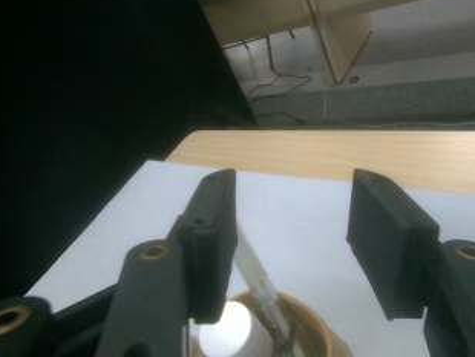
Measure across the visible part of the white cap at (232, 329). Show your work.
Real size: about 2.9 cm
Endpoints: (201, 329), (265, 329)
Apparent size = 265 - 201 = 64 px
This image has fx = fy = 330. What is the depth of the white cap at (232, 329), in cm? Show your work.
Distance = focal length * real size / apparent size = 330 * 2.9 / 64 = 15.0 cm
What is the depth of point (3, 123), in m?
0.975
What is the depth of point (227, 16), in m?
1.759
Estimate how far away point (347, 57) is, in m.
1.794
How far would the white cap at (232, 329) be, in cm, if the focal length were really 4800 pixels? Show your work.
Distance = focal length * real size / apparent size = 4800 * 2.9 / 64 = 217.5 cm
